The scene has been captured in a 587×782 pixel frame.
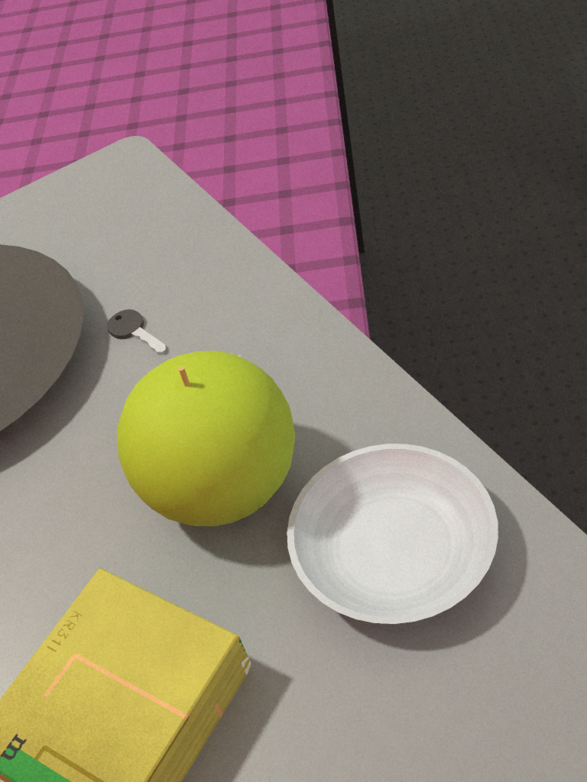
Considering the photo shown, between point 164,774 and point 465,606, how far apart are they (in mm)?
137

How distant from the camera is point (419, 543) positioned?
0.400m

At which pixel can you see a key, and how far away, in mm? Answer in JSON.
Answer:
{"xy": [133, 328], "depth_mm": 521}

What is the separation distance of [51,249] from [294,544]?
0.970 feet

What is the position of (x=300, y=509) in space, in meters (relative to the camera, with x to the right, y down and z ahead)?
(0.003, 0.053, 0.405)

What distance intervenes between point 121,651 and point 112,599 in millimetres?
25

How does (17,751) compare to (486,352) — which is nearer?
(17,751)

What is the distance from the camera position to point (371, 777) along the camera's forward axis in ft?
1.122

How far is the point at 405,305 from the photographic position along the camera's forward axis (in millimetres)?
1836

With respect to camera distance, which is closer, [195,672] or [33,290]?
[195,672]

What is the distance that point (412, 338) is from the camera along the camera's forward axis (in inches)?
69.84

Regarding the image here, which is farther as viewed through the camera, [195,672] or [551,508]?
[551,508]

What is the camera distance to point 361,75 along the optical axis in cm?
243.5

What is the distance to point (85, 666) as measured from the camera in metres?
0.358

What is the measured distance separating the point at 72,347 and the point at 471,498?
231 mm

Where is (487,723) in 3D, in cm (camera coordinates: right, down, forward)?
(7.4, 12.7, 34.8)

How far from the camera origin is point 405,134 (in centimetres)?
222.6

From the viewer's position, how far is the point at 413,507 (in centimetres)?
41.2
